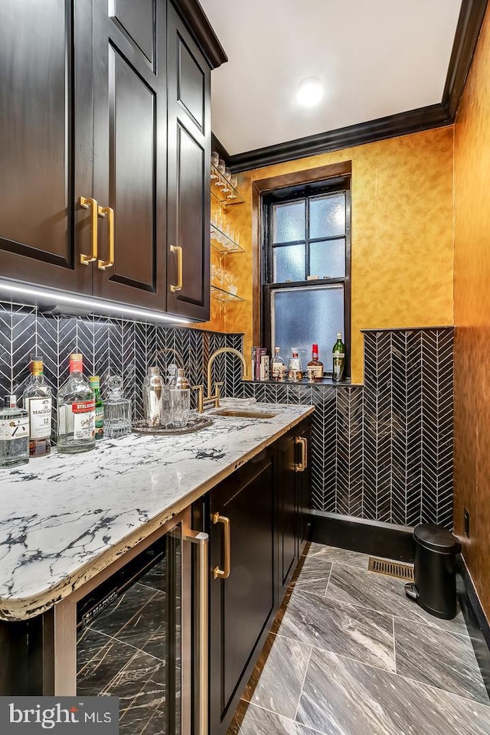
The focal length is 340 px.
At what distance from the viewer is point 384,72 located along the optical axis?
1785mm

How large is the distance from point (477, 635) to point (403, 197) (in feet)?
7.63

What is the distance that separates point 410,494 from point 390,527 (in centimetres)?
25

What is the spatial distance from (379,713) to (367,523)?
42.1 inches

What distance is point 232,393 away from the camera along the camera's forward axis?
8.49ft

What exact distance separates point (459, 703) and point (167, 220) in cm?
212

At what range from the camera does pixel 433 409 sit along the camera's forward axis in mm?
2047

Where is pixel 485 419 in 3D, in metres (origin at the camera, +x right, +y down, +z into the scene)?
(1.01, 0.22, 1.41)

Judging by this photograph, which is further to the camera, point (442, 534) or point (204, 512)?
point (442, 534)

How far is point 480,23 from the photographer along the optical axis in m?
1.45

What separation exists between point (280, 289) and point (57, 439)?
1966mm

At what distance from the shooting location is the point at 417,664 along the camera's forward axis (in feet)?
4.53

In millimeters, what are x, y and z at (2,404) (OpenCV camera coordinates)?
(-766, 117, 1061)

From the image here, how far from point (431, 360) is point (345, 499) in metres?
1.05

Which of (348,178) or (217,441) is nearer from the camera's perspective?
(217,441)

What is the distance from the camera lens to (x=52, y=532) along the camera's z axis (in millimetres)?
595

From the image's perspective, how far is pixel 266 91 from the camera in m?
1.91

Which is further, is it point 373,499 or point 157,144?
point 373,499

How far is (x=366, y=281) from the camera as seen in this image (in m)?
2.24

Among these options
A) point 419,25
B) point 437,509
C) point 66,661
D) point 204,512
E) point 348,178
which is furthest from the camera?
point 348,178

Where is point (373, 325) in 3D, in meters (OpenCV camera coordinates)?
(0.85, -0.28, 2.21)

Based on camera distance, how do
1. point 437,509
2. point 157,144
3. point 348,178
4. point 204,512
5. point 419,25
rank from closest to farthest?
point 204,512
point 157,144
point 419,25
point 437,509
point 348,178

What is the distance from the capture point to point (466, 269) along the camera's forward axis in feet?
5.61
